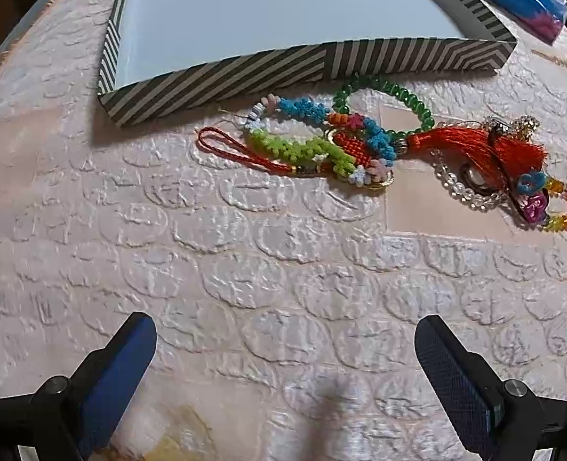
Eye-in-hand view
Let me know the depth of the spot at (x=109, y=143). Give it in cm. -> Approx. 20 cm
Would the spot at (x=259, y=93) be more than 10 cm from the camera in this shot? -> Yep
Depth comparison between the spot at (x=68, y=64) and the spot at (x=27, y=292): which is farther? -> The spot at (x=68, y=64)
